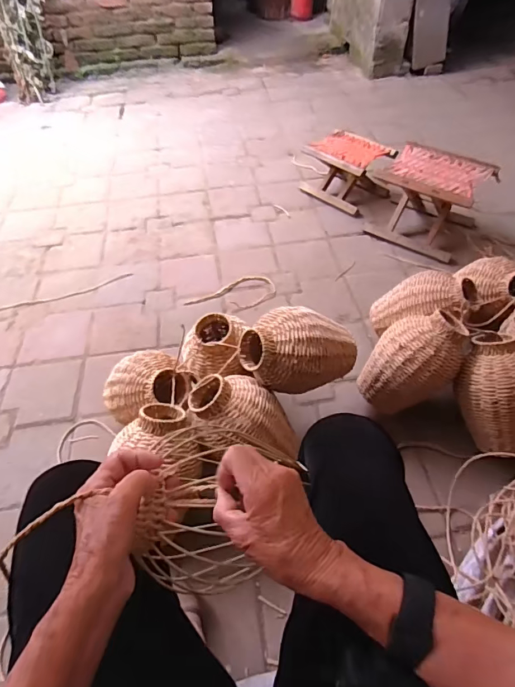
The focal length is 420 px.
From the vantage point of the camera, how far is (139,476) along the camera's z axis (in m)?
0.36

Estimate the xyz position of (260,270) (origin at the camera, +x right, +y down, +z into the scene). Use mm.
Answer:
(11, -250, 1431)

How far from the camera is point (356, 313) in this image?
128.5cm

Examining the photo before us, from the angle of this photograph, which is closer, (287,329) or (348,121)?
(287,329)

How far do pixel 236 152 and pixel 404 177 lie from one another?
95.4 cm

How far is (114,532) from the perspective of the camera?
31.8 cm

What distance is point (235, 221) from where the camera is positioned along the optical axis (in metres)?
1.65

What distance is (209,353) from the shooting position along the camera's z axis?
89.9 centimetres

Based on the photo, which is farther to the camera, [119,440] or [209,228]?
[209,228]

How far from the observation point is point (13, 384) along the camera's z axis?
45.06 inches

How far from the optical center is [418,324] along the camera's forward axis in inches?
35.87

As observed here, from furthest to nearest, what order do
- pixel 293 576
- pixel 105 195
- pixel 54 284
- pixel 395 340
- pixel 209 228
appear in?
1. pixel 105 195
2. pixel 209 228
3. pixel 54 284
4. pixel 395 340
5. pixel 293 576

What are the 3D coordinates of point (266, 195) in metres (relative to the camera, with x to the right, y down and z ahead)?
(0.037, -0.638, 1.794)

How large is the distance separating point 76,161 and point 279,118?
1065 mm

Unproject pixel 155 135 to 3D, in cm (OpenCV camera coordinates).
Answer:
(-52.1, -106.3, 212.8)

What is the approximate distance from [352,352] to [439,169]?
0.89m

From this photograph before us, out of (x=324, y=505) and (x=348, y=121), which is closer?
(x=324, y=505)

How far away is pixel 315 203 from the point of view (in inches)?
68.54

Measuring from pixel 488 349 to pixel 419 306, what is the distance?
0.19m

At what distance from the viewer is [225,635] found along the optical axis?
75.1 centimetres

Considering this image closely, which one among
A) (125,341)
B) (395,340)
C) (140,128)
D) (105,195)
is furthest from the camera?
(140,128)

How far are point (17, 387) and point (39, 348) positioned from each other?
0.464ft

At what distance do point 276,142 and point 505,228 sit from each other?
1131 millimetres
